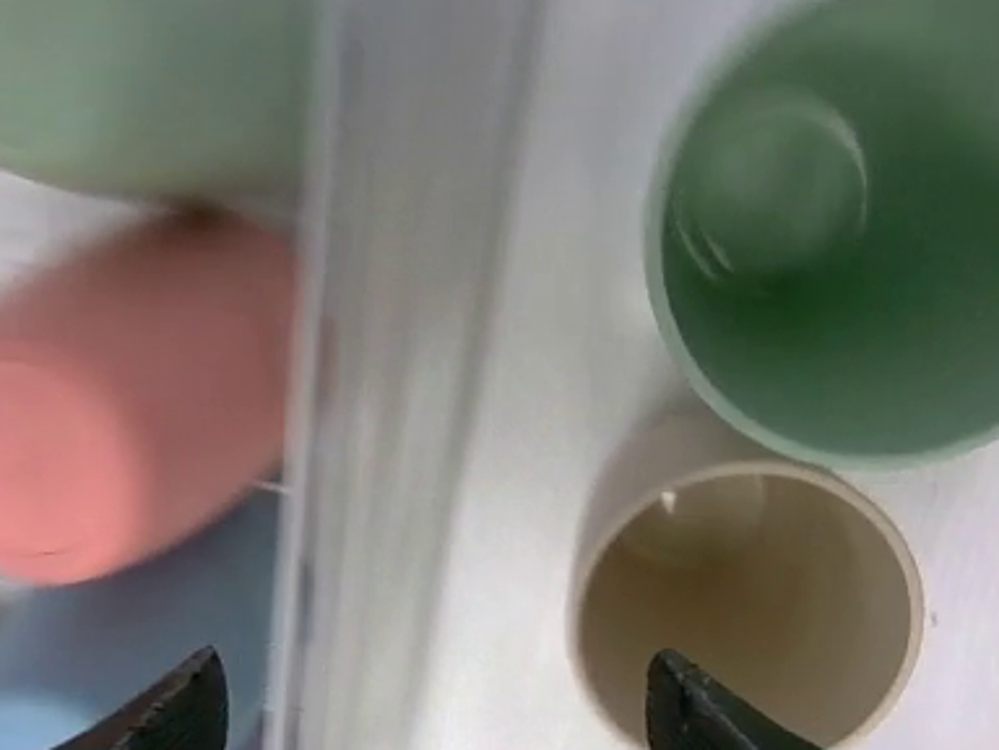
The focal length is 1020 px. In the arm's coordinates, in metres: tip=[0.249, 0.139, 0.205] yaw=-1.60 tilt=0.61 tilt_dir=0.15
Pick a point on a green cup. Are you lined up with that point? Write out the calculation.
Green cup: at (909, 209)
Spot straight below the gripper: (513, 439)
Offset right in the image ≈ 0.106 m
Offset up in the image ≈ 0.068 m
Image right, in the arm's axes = (cos(yaw), sin(yaw)) = (cos(-1.60), sin(-1.60)) = (-0.029, -1.000)
Image up, in the arm's axes = (-sin(yaw), cos(yaw)) = (1.000, -0.029)
Move = offset right · image right + offset up · image up = 0.106 · (-0.029, -1.000) + 0.068 · (1.000, -0.029) = (0.065, -0.108) m
Target = tip + move = (0.249, 0.139) + (0.065, -0.108) = (0.314, 0.031) m
Length of the move = √(0.065² + (-0.108)²) = 0.126 m
Lined up (within 0.02 m)? 0.126 ≥ 0.02, so no
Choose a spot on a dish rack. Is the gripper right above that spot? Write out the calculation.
Dish rack: at (516, 42)
Spot straight below the gripper: (513, 439)
Offset right in the image ≈ 0.001 m
Offset up in the image ≈ 0.117 m
Image right, in the arm's axes = (cos(yaw), sin(yaw)) = (cos(-1.60), sin(-1.60)) = (-0.029, -1.000)
Image up, in the arm's axes = (-sin(yaw), cos(yaw)) = (1.000, -0.029)
Move = offset right · image right + offset up · image up = 0.001 · (-0.029, -1.000) + 0.117 · (1.000, -0.029) = (0.117, -0.004) m
Target = tip + move = (0.249, 0.139) + (0.117, -0.004) = (0.366, 0.135) m
Length of the move = √(0.117² + (-0.004)²) = 0.117 m
Lined up (within 0.02 m)? 0.117 ≥ 0.02, so no
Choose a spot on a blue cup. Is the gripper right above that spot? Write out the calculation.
Blue cup: at (71, 652)
Spot straight below the gripper: (513, 439)
Offset right in the image ≈ -0.094 m
Offset up in the image ≈ -0.030 m
Image right, in the arm's axes = (cos(yaw), sin(yaw)) = (cos(-1.60), sin(-1.60)) = (-0.029, -1.000)
Image up, in the arm's axes = (-sin(yaw), cos(yaw)) = (1.000, -0.029)
Move = offset right · image right + offset up · image up = -0.094 · (-0.029, -1.000) + (-0.030) · (1.000, -0.029) = (-0.027, 0.095) m
Target = tip + move = (0.249, 0.139) + (-0.027, 0.095) = (0.222, 0.234) m
Length of the move = √((-0.027)² + 0.095²) = 0.099 m
Lined up (within 0.02 m)? 0.099 ≥ 0.02, so no
